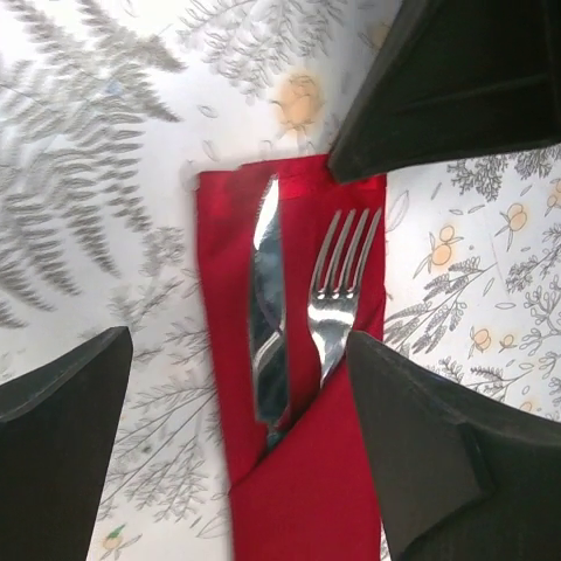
Left/right offset of the silver fork @ (334, 292) with respect to the end effector in centimetres? Answer: right: 4.3
Am I closer to the red cloth @ (303, 503) or to the knife @ (267, 318)? Answer: knife
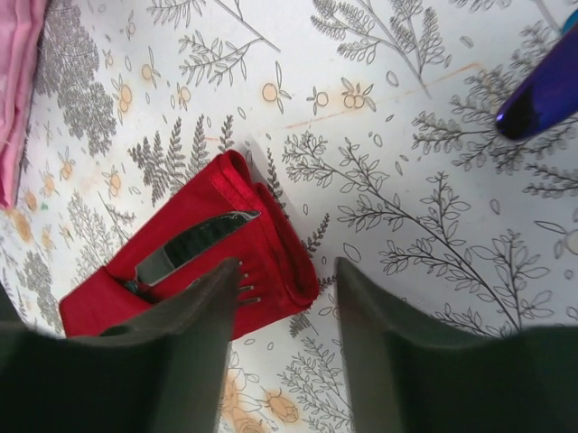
Left/right offset of the red cloth @ (277, 266) with respect to the end effector in centimetres? Answer: left: 0.4
